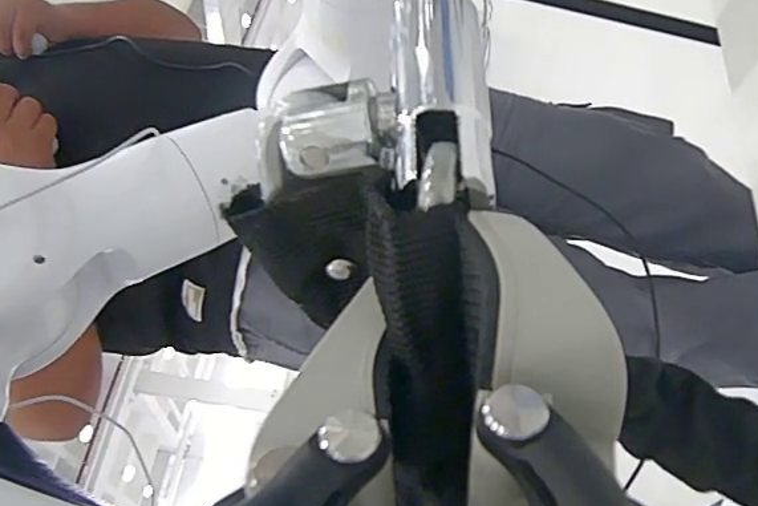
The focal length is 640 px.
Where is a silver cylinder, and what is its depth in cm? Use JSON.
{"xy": [440, 25], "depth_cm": 12.7}
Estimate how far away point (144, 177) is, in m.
0.416
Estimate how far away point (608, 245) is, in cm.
83.6
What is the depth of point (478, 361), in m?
0.104
